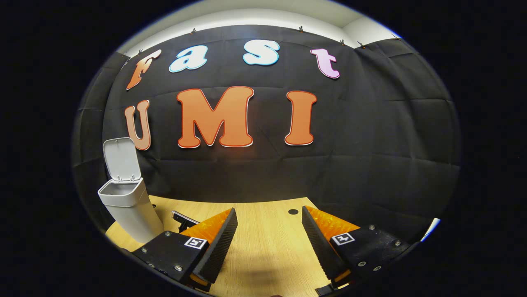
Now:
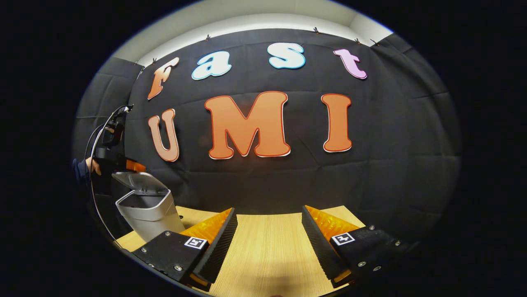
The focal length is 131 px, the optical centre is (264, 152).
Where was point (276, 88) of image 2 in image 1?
[244, 83]
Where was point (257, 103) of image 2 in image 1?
[224, 97]
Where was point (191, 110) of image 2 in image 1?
[164, 101]
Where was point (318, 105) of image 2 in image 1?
[283, 101]
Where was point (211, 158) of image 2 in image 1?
[179, 147]
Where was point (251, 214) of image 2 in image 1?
[217, 202]
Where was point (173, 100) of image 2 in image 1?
[149, 91]
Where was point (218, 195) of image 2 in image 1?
[185, 184]
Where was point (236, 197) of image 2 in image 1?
[201, 185]
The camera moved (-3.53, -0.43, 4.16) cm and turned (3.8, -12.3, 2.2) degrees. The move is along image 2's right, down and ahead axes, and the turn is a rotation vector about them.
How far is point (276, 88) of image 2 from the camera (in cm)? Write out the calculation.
Same point in image 1: (244, 83)
Lens distortion: too large to triangulate
Estimated depth ≈ 48.3 cm
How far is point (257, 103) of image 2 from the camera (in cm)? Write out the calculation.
Same point in image 1: (224, 97)
Lens distortion: too large to triangulate
Estimated depth ≈ 48.9 cm
